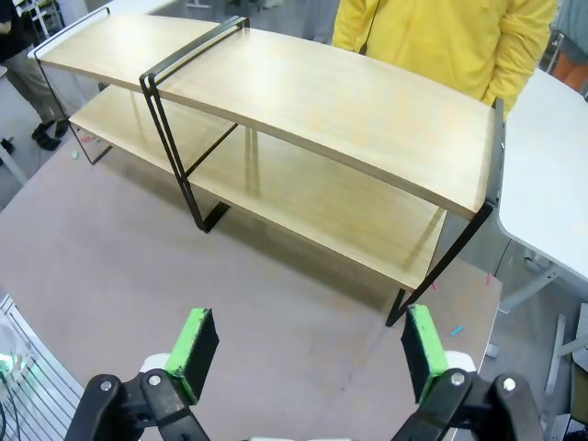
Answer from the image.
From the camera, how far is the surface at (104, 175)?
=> roughly 737mm
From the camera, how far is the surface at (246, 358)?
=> roughly 525mm
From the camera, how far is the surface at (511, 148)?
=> roughly 826mm
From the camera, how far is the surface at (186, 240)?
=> roughly 646mm
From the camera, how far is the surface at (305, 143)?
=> roughly 326mm
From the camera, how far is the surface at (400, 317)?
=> roughly 569mm
